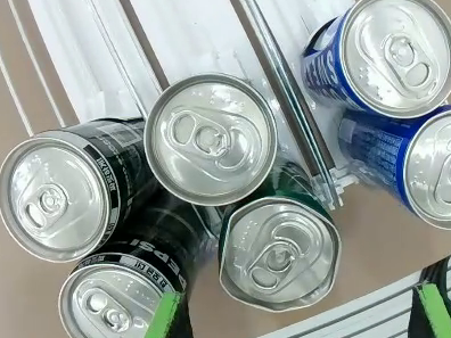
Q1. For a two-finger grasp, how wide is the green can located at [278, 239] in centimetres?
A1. approximately 5cm

